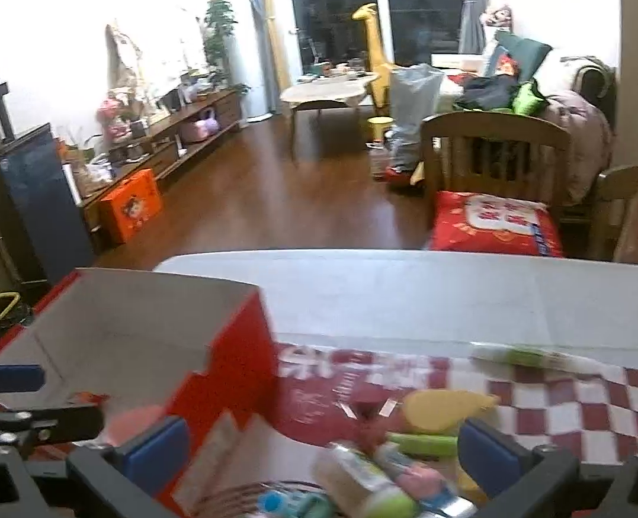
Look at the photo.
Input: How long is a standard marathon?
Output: About 42.2 kilometers
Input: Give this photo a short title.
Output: Robot Grippers at a Cluttered Table
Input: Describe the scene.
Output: A robot's grippers reach over a table holding an open red and white box and a pile of small colorful items on a checkered surface. Behind it is a home interior with a shiny brown wood floor, wooden chairs, a long low cabinet along the left wall and large dark windows at the back.
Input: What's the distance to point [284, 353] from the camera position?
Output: 473 mm
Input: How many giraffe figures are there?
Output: There is one giraffe figure, near the window.
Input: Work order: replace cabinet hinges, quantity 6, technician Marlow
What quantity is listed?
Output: The listed quantity is 6 hinges.
